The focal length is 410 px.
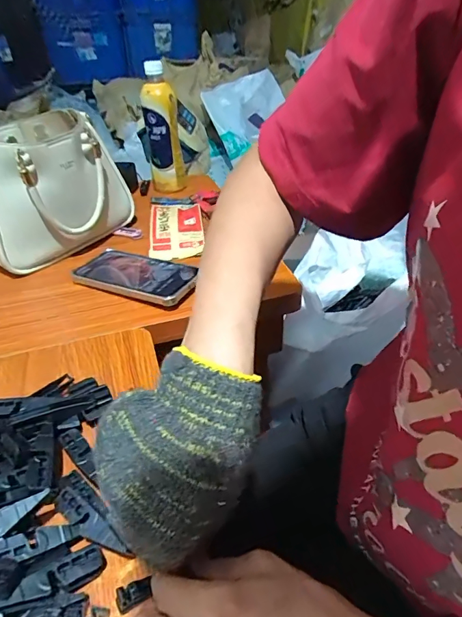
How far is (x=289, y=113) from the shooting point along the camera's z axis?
0.936 ft

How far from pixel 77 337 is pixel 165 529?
309 mm

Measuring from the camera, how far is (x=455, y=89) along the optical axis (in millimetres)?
183

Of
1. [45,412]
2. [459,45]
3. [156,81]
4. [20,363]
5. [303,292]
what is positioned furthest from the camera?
[156,81]

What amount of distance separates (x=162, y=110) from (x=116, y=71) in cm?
182.0

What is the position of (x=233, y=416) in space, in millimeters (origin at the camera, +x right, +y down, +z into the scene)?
(1, 59, 222)

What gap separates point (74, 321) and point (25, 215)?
0.566ft

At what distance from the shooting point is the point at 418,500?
205 mm

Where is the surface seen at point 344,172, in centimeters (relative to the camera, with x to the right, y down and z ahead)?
(7.3, -8.6, 26.1)

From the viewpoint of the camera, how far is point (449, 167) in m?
0.189

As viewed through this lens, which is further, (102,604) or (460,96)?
(102,604)

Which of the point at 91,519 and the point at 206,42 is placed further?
the point at 206,42

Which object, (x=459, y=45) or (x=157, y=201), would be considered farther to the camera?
(x=157, y=201)

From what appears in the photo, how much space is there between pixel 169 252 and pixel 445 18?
1.533 feet

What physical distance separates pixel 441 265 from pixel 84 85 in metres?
2.405

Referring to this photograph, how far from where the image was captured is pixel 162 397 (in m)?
0.233

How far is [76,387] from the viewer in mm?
379

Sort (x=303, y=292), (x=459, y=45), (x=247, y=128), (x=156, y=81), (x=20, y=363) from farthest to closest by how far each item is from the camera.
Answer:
(x=247, y=128)
(x=156, y=81)
(x=303, y=292)
(x=20, y=363)
(x=459, y=45)

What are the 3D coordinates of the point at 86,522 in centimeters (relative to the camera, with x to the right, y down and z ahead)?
(-9.6, 14.3, 27.2)

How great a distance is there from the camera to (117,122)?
189.2 centimetres

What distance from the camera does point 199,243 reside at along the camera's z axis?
0.614 meters

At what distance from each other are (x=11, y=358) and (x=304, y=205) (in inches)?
13.41

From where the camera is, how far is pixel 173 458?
0.211 metres
